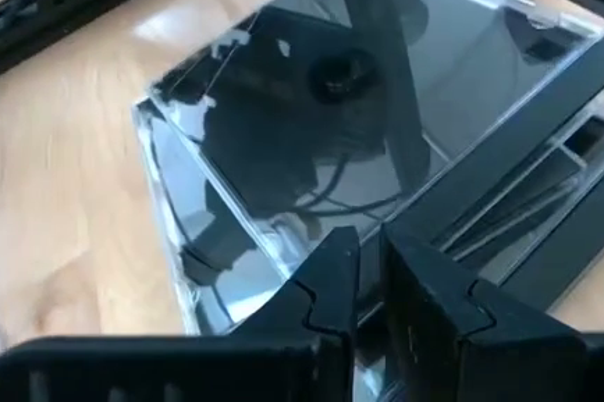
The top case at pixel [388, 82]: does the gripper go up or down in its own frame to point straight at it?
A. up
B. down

A

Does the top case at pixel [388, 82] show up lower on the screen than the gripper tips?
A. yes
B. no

B

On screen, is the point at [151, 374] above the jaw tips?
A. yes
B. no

B

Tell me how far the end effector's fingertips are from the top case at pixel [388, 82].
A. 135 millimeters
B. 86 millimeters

B

